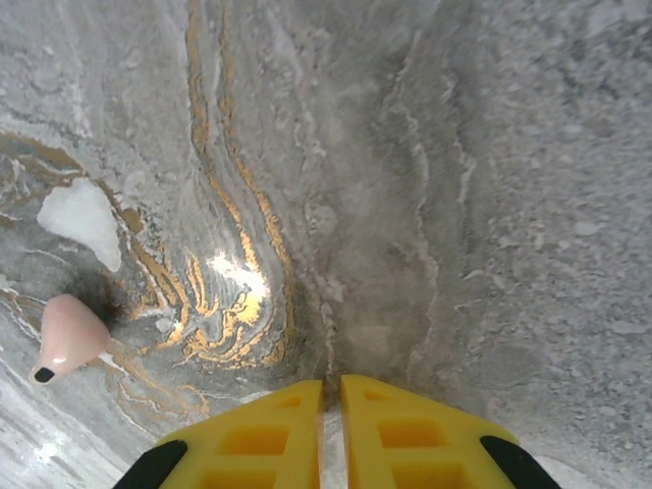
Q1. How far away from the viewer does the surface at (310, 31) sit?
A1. 6.7 centimetres

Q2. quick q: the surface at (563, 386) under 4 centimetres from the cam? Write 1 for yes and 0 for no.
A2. 0

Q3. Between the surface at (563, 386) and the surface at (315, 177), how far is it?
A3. 6.8 centimetres

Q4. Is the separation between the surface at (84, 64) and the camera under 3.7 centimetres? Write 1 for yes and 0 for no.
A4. 0

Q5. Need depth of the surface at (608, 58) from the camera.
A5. 6.2 centimetres

